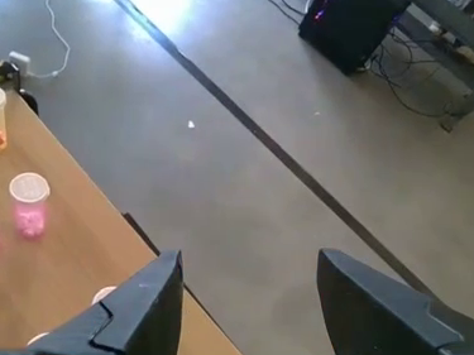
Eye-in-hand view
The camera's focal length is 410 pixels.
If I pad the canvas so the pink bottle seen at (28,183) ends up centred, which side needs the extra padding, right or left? Left.
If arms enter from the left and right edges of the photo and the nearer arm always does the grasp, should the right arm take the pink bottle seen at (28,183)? No.
